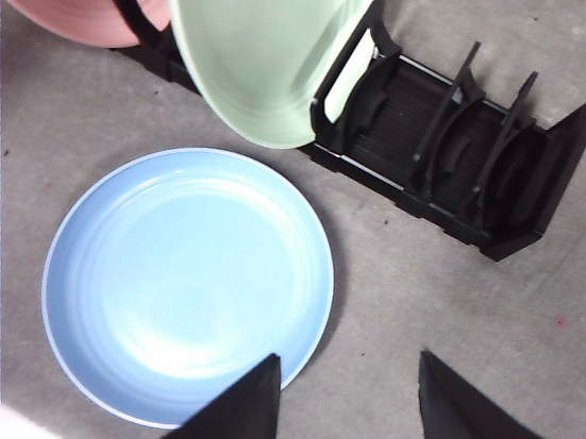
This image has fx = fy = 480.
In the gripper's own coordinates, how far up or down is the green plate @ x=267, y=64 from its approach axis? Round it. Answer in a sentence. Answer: You need 7cm up.
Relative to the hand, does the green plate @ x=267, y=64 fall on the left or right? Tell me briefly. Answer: From what I can see, left.
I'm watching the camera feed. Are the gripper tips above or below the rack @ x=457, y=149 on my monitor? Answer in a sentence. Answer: The gripper tips appear below the rack @ x=457, y=149 in the photo.
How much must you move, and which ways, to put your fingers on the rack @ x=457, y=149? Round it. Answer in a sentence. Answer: 9cm to the right, 1cm up and 29cm forward to get there.
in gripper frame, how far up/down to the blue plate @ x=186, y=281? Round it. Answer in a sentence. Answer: The gripper's vertical error to the blue plate @ x=186, y=281, expressed in its own frame, is 8cm down.
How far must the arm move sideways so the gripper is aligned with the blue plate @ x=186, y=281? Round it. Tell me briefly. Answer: Close to 12cm to the left.
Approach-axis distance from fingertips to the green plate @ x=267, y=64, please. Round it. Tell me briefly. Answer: 27cm in the pointing direction.
